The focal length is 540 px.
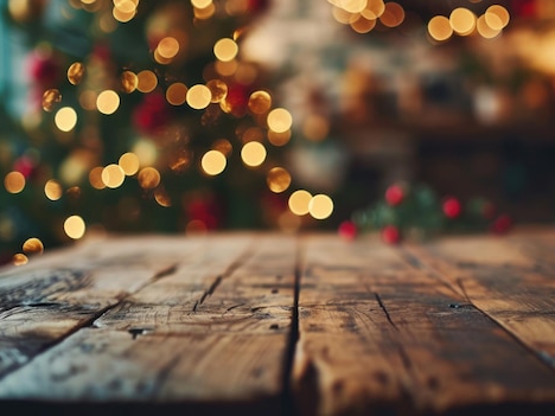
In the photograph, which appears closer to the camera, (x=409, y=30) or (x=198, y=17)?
(x=198, y=17)

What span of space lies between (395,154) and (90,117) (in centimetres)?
174

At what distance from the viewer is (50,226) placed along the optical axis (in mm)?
2244

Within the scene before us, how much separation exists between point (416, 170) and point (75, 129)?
205cm

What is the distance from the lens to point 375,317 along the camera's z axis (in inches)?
22.2

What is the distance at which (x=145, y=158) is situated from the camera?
83.4 inches

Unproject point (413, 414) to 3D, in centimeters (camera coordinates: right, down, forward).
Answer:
(9, 14, 36)

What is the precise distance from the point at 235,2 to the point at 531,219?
225 centimetres

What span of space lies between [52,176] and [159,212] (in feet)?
1.49

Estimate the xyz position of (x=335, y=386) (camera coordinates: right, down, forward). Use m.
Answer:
(0.04, 0.13, 0.38)

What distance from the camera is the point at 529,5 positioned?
3138mm

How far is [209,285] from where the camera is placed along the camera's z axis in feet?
2.55

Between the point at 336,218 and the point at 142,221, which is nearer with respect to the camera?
the point at 142,221

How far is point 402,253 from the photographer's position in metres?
1.12

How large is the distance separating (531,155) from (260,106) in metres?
2.11

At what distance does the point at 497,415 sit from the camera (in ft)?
1.16

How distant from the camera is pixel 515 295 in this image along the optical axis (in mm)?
656

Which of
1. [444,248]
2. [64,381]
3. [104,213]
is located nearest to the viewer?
[64,381]

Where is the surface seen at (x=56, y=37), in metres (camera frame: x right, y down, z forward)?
(-0.89, -0.69, 2.24)

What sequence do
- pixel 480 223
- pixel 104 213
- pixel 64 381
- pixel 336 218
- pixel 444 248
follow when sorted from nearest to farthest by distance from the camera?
pixel 64 381
pixel 444 248
pixel 480 223
pixel 104 213
pixel 336 218

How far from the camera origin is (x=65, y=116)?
2.23m

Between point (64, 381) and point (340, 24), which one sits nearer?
point (64, 381)

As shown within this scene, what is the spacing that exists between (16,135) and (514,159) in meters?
2.88
